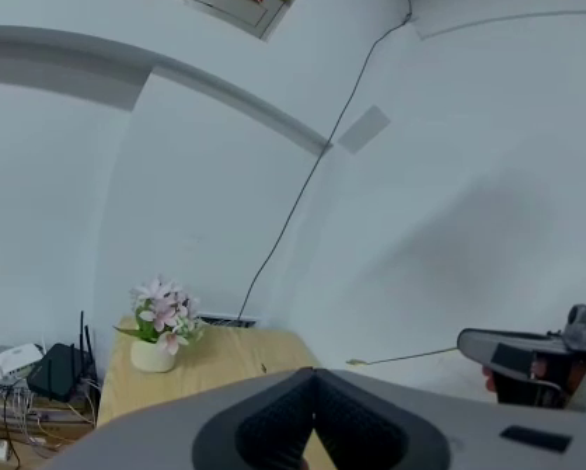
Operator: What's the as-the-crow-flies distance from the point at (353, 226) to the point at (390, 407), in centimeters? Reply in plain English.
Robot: The direct distance between the point at (353, 226) and the point at (390, 407) works out to 69.8cm.
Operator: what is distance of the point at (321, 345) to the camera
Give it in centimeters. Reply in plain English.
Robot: The estimated depth of the point at (321, 345) from the camera is 68.8cm.
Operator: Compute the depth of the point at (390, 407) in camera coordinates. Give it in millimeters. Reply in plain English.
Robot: Seen from the camera, the point at (390, 407) lies at a depth of 58mm.
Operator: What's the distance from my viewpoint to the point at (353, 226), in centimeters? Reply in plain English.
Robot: Looking through the camera, the point at (353, 226) is about 72.6cm away.
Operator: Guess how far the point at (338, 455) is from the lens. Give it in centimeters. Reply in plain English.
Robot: The point at (338, 455) has a depth from the camera of 6.6cm.
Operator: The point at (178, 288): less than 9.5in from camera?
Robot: no
